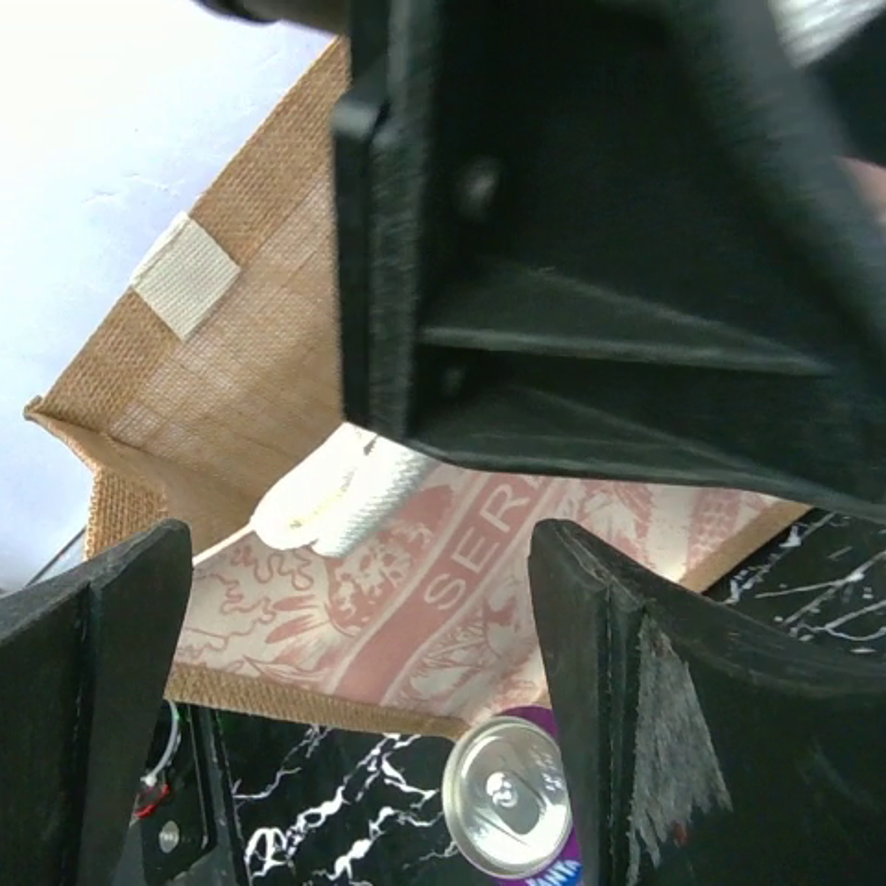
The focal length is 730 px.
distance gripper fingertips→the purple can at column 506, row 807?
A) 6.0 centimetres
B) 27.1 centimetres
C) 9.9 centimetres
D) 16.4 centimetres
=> D) 16.4 centimetres
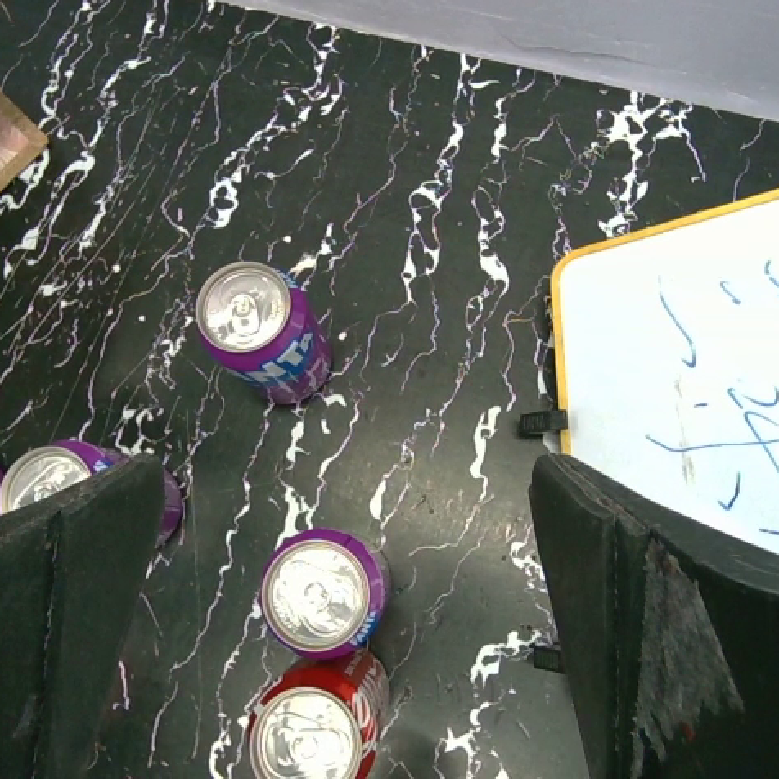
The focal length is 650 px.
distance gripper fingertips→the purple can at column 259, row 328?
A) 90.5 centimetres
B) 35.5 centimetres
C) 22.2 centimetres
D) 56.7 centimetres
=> C) 22.2 centimetres
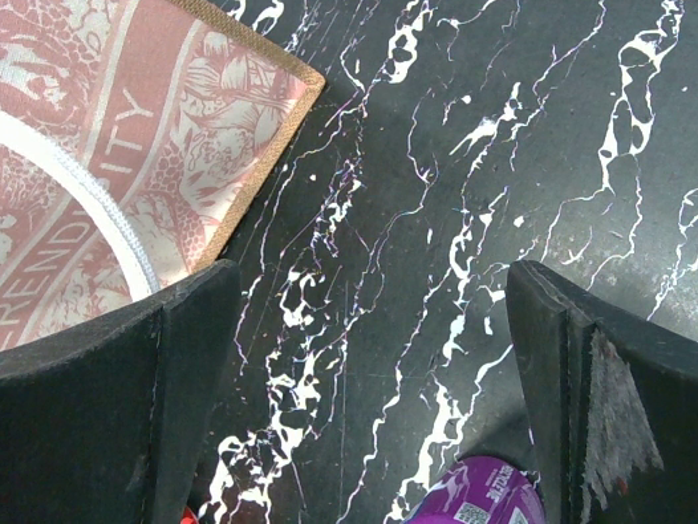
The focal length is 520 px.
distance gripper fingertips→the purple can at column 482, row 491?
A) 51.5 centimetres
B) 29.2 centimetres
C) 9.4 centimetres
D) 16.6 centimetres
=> D) 16.6 centimetres
